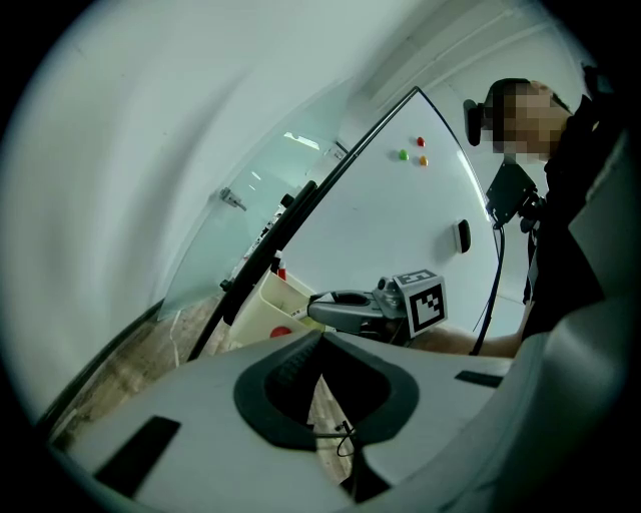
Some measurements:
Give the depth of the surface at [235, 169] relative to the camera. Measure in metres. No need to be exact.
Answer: ~0.74 m.
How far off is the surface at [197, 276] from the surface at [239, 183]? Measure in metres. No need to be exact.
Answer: ~0.74 m.
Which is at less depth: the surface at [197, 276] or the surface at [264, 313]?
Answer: The surface at [264, 313].
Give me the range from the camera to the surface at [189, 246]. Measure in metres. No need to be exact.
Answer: ~0.74 m.
